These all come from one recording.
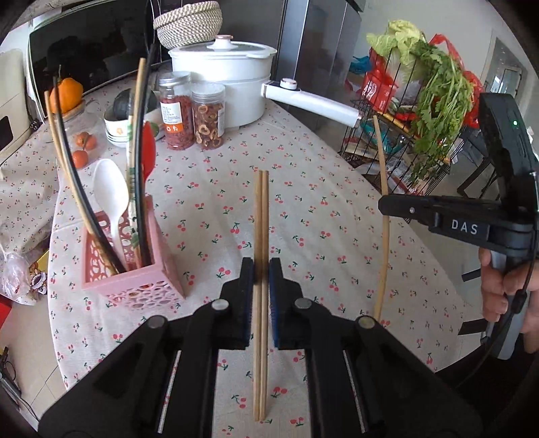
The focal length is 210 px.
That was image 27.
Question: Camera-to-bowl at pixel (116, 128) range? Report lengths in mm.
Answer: 305 mm

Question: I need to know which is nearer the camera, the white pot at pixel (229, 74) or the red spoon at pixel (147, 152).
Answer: the red spoon

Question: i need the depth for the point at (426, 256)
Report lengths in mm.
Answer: 264 mm

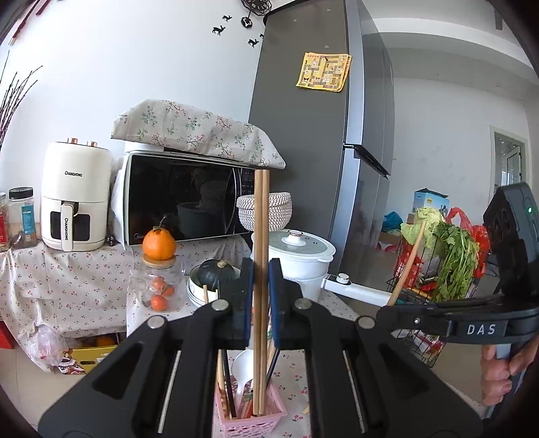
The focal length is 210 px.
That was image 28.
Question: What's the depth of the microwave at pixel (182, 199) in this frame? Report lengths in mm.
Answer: 568 mm

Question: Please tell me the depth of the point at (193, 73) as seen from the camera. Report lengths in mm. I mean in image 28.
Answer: 767 mm

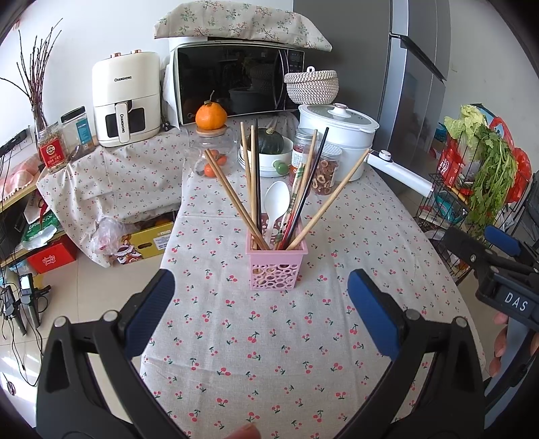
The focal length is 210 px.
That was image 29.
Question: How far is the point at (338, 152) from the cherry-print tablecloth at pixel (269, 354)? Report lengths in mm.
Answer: 427 mm

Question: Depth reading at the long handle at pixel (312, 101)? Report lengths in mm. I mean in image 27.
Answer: 360 mm

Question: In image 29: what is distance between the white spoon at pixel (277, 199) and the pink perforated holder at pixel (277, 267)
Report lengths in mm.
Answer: 94 mm

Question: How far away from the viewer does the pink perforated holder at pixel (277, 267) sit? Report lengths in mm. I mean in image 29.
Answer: 276 mm

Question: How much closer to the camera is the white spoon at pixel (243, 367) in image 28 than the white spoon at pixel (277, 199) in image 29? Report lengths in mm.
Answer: 84 mm

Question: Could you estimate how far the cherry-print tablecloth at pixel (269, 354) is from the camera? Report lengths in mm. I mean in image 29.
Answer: 230 mm

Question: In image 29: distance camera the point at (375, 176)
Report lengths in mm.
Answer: 598 mm

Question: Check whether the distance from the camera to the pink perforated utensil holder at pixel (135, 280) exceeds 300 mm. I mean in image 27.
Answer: no

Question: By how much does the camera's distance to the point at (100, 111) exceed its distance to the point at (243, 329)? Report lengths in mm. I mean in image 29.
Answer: 167 mm

